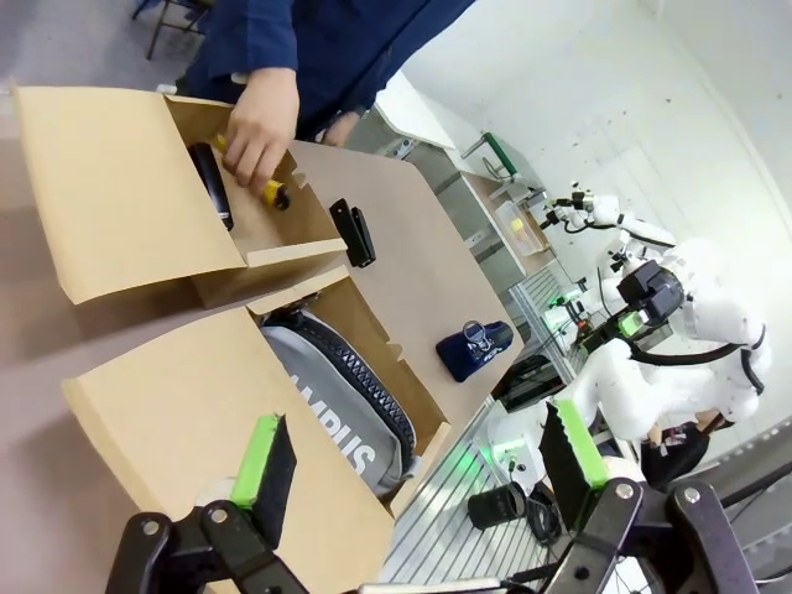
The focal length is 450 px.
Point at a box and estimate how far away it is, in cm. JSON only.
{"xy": [168, 411], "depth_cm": 25.7}
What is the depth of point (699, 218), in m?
2.828
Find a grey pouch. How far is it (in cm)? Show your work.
Position in the image: (366, 423)
Endpoints: (284, 310), (406, 478)
Apparent span = √((406 - 284)² + (478 - 310)²) = 208 px
Physical span ≈ 20.3 cm
Distance from the camera = focal length × physical span / apparent span = 450 × 20.3 / 208 = 43.9 cm
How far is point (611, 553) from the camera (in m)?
0.072
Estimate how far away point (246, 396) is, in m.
0.324
